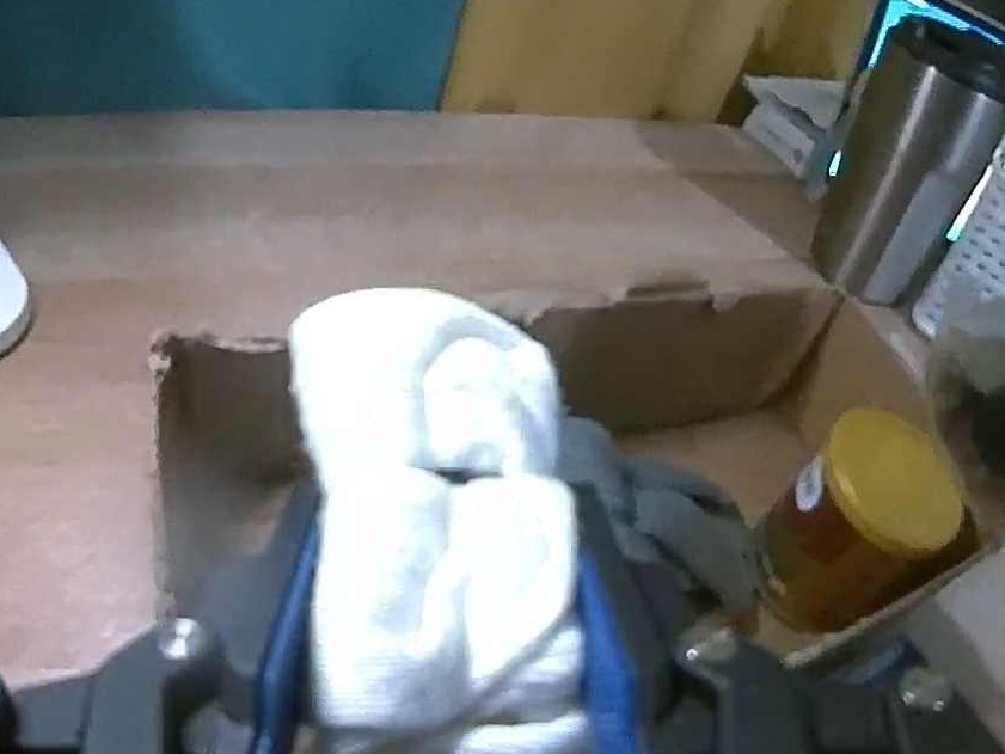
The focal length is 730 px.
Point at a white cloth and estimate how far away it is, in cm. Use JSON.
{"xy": [446, 642], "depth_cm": 8.6}
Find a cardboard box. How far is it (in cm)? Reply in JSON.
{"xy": [731, 387], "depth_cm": 27.9}
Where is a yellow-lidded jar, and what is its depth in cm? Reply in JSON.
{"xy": [877, 501], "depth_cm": 18.7}
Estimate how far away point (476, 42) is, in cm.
44.5
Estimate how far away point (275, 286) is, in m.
0.320
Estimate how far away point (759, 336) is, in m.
0.264
